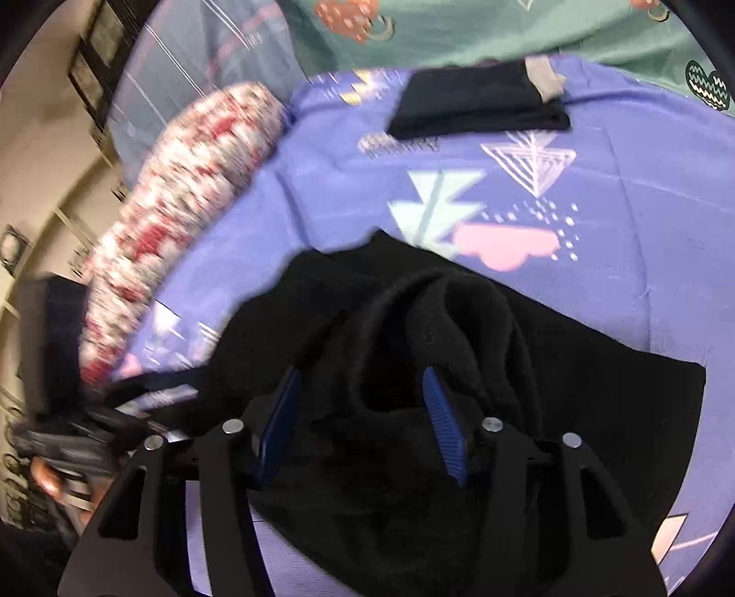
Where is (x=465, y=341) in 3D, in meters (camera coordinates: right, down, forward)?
(0.042, 0.017, 0.112)

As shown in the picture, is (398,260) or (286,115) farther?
(286,115)

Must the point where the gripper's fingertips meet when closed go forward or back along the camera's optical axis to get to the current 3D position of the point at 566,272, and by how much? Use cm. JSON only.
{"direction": "forward", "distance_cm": 4.6}

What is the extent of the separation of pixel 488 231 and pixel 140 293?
53.2 centimetres

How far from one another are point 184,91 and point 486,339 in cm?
107.5

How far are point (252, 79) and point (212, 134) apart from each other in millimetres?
243

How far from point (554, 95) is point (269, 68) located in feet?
2.025

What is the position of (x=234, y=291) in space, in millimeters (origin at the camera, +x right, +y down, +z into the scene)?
(-168, -12, 339)

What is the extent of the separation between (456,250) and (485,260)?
0.028 meters

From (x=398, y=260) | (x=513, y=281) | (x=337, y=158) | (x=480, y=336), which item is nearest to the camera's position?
(x=480, y=336)

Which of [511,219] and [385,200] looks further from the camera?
[385,200]

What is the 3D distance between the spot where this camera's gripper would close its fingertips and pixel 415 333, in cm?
3.2

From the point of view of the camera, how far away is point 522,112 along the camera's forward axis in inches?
9.00

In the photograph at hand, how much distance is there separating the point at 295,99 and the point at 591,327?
2.228 ft

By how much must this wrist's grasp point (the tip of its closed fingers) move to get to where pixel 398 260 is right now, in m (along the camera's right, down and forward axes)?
(0.026, -0.069, 0.096)

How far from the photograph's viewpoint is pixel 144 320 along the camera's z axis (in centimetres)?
40.5

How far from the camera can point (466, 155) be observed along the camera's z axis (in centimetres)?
27.4

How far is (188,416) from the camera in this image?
11.9 centimetres

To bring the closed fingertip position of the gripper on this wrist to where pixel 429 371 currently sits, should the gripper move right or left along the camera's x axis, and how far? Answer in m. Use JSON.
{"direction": "right", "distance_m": 0.024}

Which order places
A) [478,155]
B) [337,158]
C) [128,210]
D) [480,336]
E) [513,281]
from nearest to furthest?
[480,336] < [513,281] < [478,155] < [337,158] < [128,210]

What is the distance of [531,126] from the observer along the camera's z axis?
0.772ft

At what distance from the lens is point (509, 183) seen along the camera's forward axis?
0.239 meters

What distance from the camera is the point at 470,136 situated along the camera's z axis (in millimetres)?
279

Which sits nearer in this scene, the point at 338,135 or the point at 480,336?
the point at 480,336

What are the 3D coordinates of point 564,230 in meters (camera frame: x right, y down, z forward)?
(0.170, -0.059, 0.191)

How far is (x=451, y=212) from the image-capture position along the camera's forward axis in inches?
9.99

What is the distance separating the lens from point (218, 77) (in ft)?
1.741
